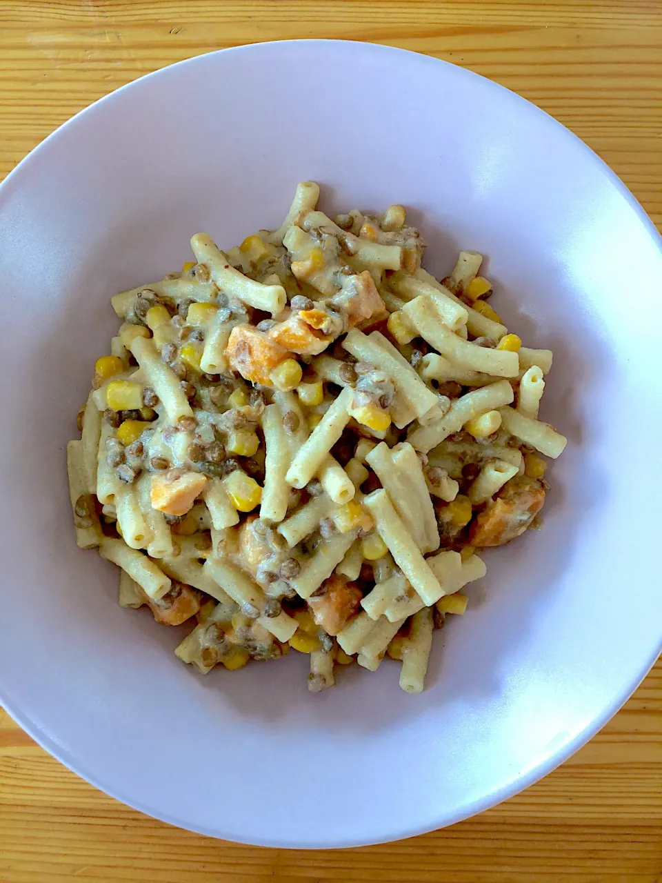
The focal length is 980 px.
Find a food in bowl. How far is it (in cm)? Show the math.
Position in the image: (311, 443)
Opposite edges: (120, 570), (498, 316)
Size in the image = √((498 - 120)² + (570 - 316)²) = 455 px
Actual size ≈ 14.9 cm
Depth = focal length × actual size / size in the image = 980 × 14.9 / 455 = 32.1 cm
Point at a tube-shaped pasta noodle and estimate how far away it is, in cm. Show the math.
Position in the image: (403, 546)
Opposite edges: (371, 494), (435, 601)
Size in the image = √((435 - 371)² + (601 - 494)²) = 125 px
Actual size ≈ 3.9 cm
Depth = focal length × actual size / size in the image = 980 × 3.9 / 125 = 30.6 cm
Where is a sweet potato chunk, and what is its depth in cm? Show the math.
Position in the image: (507, 513)
Opposite edges: (472, 545), (540, 482)
Size in the image = √((540 - 472)² + (545 - 482)²) = 93 px
Actual size ≈ 3.1 cm
Depth = focal length × actual size / size in the image = 980 × 3.1 / 93 = 32.7 cm
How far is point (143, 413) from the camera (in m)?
0.330
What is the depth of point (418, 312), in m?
0.318
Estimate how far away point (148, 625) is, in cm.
33.9
